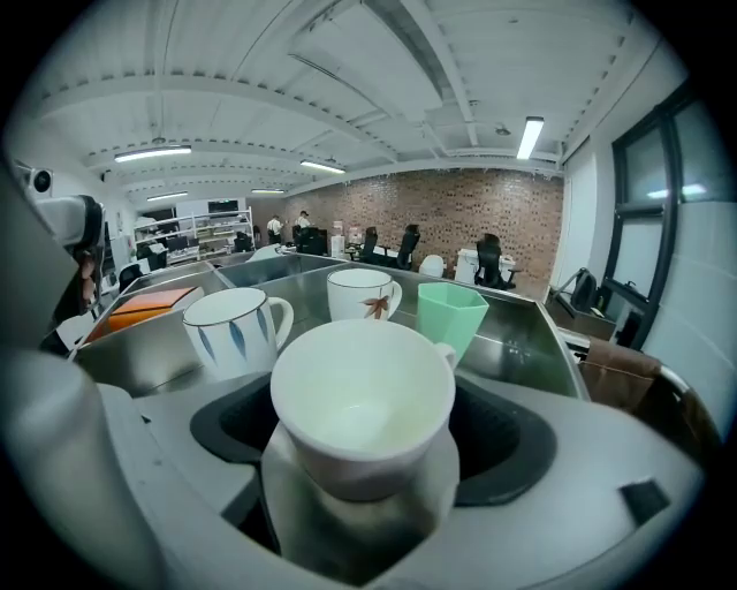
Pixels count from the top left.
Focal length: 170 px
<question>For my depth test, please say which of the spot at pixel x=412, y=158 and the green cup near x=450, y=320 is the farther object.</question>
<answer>spot at pixel x=412, y=158</answer>
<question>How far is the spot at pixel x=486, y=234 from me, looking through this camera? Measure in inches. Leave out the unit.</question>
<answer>85.3</answer>
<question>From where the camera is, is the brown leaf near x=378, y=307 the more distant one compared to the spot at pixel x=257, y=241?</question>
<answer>No</answer>
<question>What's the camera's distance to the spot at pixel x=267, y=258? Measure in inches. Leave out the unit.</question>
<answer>16.5</answer>
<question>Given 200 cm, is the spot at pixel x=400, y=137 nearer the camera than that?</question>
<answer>No</answer>
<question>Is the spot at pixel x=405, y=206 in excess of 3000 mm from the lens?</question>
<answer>Yes</answer>
